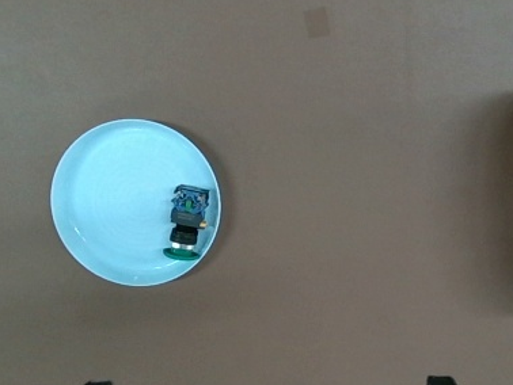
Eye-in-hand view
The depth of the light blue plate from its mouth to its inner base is 0.7 inches.
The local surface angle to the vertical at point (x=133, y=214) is 89 deg.
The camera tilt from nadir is 10 deg.
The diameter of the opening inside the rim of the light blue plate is 6.9 inches.
